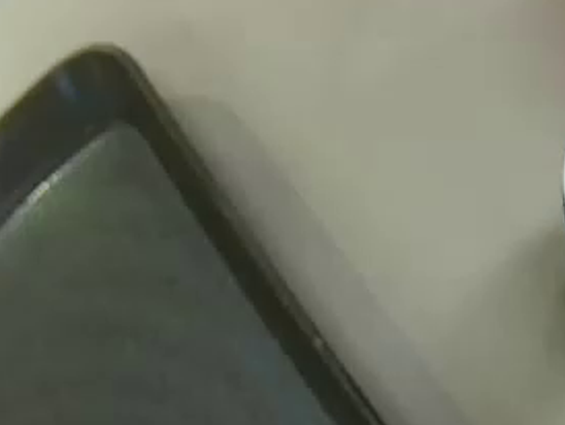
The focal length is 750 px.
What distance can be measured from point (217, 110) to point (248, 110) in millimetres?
12

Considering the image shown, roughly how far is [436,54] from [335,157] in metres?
0.052

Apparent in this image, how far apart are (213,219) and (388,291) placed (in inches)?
2.45

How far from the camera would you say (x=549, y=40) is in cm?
25.1

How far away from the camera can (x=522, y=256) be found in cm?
23.6

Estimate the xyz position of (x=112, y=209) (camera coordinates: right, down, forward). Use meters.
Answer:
(-0.061, -0.001, 0.262)

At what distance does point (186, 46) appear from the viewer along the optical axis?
27.9 centimetres

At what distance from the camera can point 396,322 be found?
0.239 m

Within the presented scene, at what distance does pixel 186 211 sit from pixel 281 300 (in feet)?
0.169

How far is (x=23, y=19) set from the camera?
0.979 feet

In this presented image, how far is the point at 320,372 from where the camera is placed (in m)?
0.227

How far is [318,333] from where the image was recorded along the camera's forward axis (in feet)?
0.772

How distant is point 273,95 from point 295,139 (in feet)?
0.062

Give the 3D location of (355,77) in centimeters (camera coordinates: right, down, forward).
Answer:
(2.5, -4.8, 26.2)

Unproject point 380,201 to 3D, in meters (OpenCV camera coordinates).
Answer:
(0.033, -0.004, 0.250)

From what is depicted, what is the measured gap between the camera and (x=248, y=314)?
247mm

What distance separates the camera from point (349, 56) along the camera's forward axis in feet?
0.868

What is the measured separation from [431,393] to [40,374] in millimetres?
135
